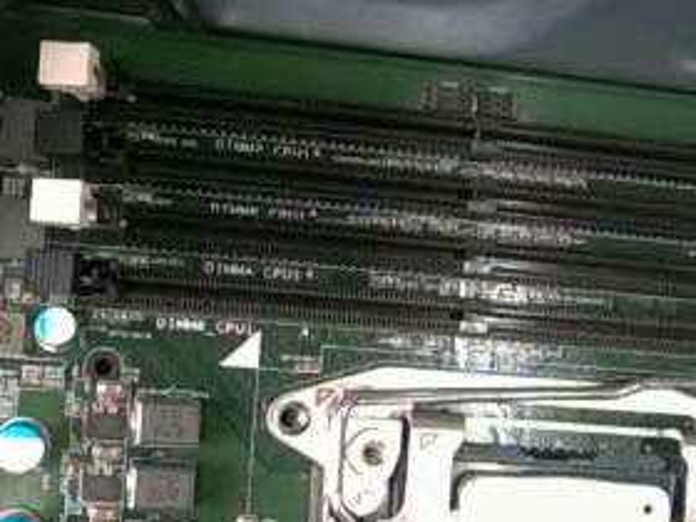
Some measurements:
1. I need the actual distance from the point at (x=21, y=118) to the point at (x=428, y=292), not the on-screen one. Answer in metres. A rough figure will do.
0.07 metres.
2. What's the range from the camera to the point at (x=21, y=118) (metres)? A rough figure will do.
0.16 metres.
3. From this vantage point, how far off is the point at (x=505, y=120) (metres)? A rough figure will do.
0.18 metres.
